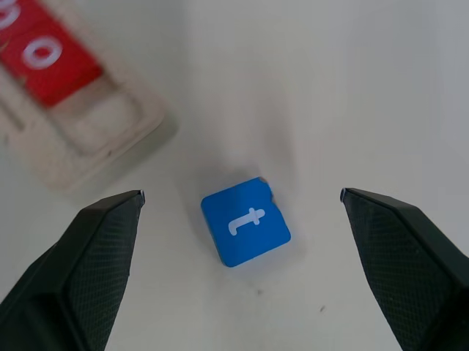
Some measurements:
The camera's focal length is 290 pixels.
What does the blue block measure across? It's about 3.2 cm across.
